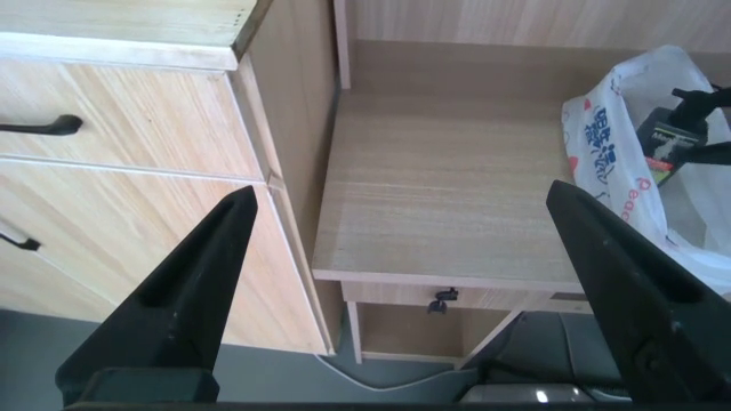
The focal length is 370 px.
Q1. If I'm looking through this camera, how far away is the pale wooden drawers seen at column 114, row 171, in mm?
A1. About 398 mm from the camera.

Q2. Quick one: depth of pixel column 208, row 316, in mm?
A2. It's about 94 mm away.

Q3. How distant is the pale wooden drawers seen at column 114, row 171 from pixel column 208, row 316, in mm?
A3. Around 382 mm, point to point.

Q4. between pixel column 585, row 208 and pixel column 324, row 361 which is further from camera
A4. It would be pixel column 324, row 361.

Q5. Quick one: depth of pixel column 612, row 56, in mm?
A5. That's 689 mm.

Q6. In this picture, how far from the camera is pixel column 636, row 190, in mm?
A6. Estimated at 408 mm.

